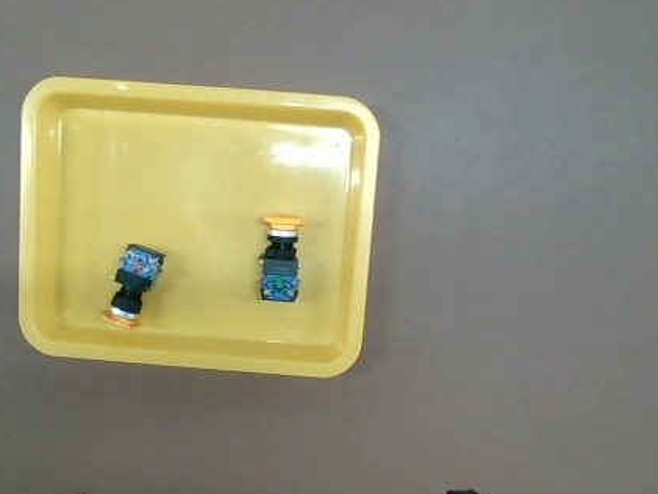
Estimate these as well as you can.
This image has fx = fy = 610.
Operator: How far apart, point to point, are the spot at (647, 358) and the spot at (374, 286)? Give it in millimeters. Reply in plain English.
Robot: Somewhere around 281 mm.
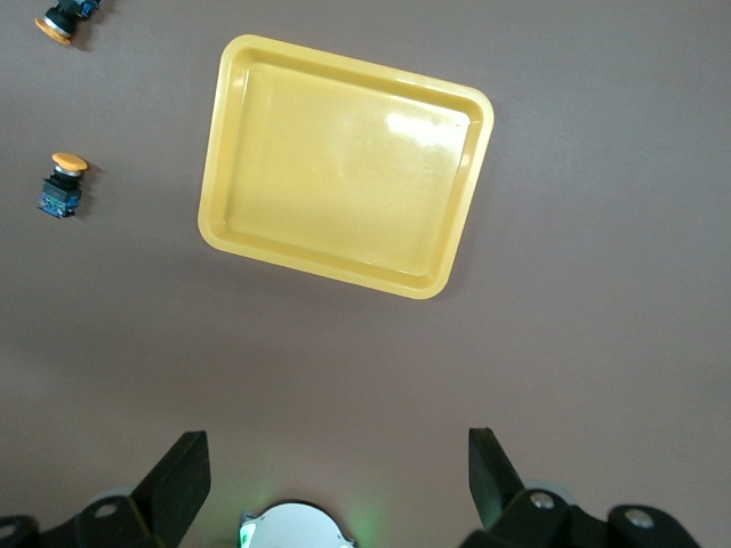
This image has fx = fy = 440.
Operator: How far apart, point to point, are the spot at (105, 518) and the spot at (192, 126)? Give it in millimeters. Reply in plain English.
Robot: Somewhere around 558 mm.
